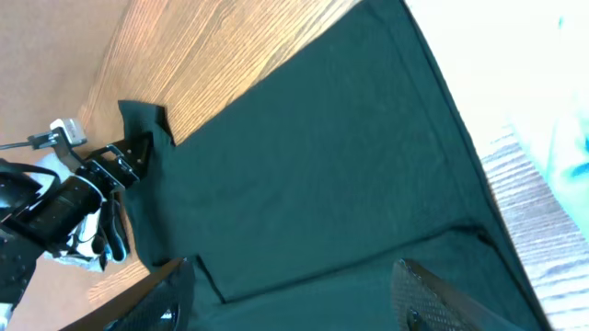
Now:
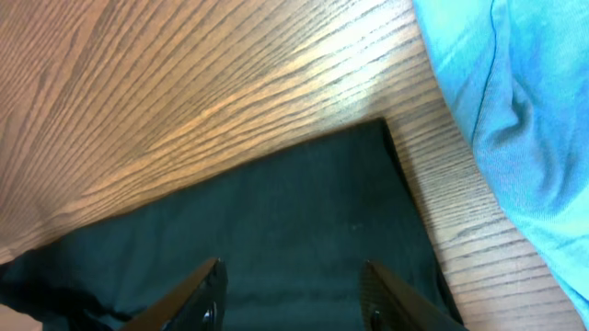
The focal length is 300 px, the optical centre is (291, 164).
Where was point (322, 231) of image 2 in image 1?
[409, 258]
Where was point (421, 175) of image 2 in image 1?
[503, 209]
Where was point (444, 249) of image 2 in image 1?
[535, 286]
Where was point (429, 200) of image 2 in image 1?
[513, 234]
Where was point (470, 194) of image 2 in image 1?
[557, 230]
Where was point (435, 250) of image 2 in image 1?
[524, 287]
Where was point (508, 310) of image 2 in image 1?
out of view
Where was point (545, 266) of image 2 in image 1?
out of view
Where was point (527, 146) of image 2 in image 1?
out of view
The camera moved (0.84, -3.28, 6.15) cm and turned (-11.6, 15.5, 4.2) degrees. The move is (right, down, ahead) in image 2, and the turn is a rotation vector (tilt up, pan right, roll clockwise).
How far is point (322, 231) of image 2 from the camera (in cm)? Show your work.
Same point in image 1: (409, 258)
Lens distortion: small
Corrected for the turn = (409, 258) rotated by (11.6, -15.5, -4.2) degrees = (323, 185)
Disparity in y = 185 - 231 = -46 px
Pixels from centre = 185 - 164 = 21 px
Depth = (focal length * move down - pixels from centre * move ahead) / disparity = (300 * (-3.28) - 21 * 6.15) / (-46) = (-984 - 129.15) / (-46) = -1113.15 / (-46) = 24.2 cm
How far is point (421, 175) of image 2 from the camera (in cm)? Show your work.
Same point in image 1: (503, 209)
Lens distortion: small
Corrected for the turn = (503, 209) rotated by (11.6, -15.5, -4.2) degrees = (398, 135)
Disparity in y = 135 - 175 = -40 px
Pixels from centre = 135 - 164 = -29 px
Depth = (focal length * move down - pixels from centre * move ahead) / disparity = (300 * (-3.28) - (-29) * 6.15) / (-40) = (-984 - (-178.35)) / (-40) = -805.65 / (-40) = 20.1 cm
